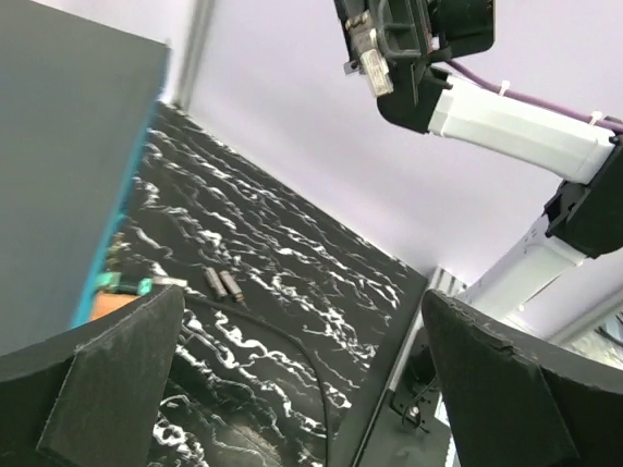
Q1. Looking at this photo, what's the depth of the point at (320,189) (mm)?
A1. About 983mm from the camera.

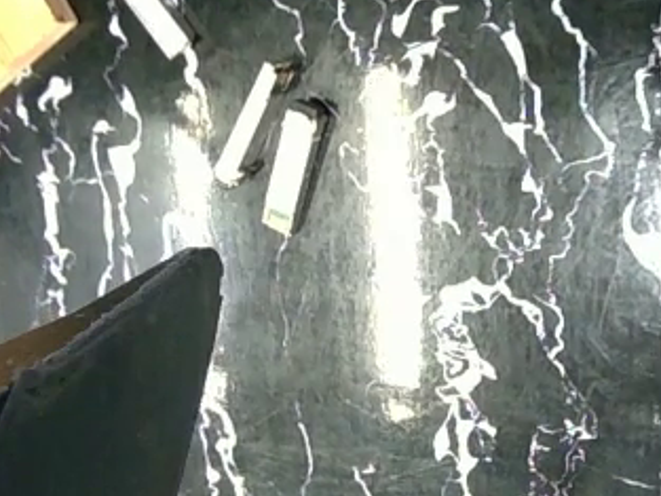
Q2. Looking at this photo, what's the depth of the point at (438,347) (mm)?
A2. About 348mm from the camera.

